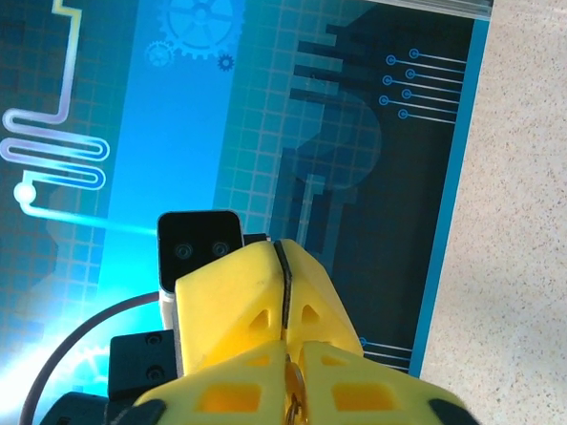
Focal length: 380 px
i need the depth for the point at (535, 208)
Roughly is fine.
40 cm
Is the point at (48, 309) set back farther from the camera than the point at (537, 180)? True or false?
True
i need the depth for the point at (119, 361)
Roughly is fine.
15 cm
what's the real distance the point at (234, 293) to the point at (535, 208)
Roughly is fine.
42 cm
